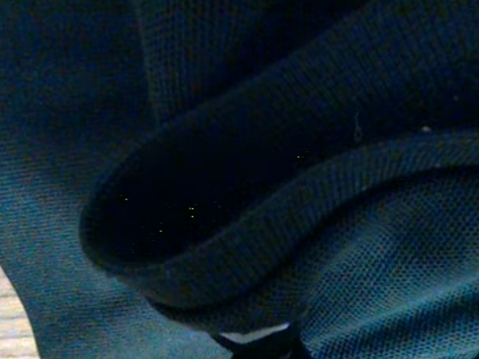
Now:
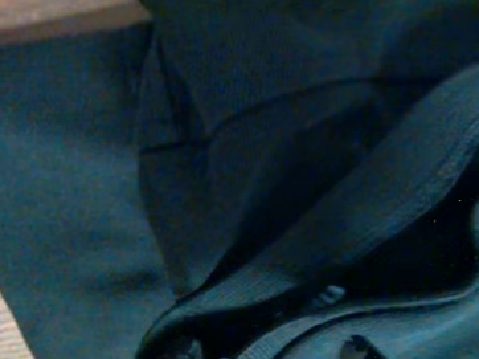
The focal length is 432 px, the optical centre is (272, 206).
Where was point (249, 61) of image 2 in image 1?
out of view
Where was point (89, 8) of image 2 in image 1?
out of view
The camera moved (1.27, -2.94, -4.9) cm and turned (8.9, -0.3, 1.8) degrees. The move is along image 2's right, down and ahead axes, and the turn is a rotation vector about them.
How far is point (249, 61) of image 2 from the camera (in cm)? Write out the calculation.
In image 1: out of view, so can't triangulate
Depth by eye: about 13.1 cm
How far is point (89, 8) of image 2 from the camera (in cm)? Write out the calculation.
In image 1: out of view, so can't triangulate
Depth by eye: about 13.0 cm
